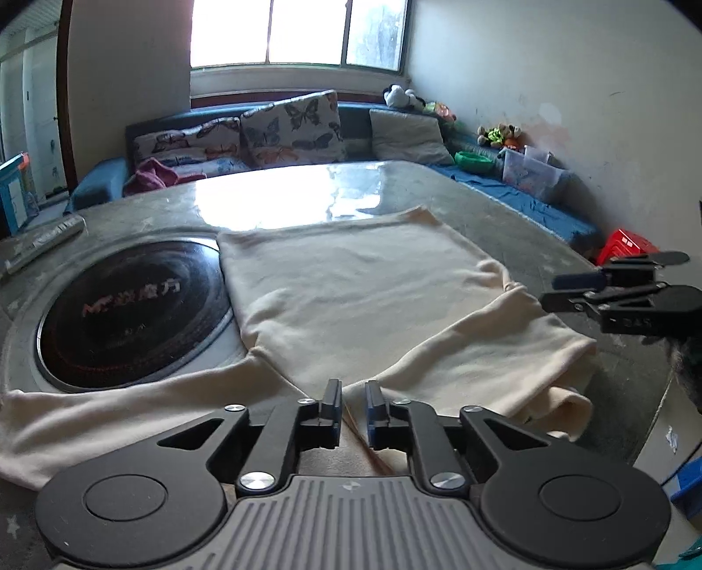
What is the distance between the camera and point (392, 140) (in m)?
2.055

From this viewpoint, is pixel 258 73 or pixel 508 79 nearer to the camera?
pixel 508 79

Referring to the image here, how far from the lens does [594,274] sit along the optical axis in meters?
0.229

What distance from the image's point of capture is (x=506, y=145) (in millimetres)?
1989

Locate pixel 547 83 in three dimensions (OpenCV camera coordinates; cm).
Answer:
(136.5, -156.8, 156.8)

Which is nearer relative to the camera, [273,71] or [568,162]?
[568,162]

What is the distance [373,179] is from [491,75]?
233.5cm

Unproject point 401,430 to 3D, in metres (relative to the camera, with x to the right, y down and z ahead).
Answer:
(0.017, 0.042, 0.106)

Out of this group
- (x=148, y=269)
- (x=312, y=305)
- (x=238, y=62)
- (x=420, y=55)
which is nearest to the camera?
(x=312, y=305)

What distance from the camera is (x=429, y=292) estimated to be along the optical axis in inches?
11.96

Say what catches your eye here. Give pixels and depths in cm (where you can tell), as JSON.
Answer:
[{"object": "blue sofa", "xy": [105, 184], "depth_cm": 93.9}, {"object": "crumpled pink cloth", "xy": [151, 175], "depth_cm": 118.7}, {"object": "remote control", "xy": [44, 244]}, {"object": "round black induction hob", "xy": [131, 308], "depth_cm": 25.8}, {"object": "red plastic stool", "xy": [628, 247], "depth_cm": 109.5}]

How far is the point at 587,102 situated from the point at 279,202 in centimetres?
221.7

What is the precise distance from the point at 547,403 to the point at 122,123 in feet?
7.086

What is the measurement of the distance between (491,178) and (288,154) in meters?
1.354

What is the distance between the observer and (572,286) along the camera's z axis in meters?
0.236

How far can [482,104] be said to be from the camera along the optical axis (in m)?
2.127

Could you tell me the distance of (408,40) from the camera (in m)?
2.437

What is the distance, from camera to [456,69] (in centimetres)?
217.5
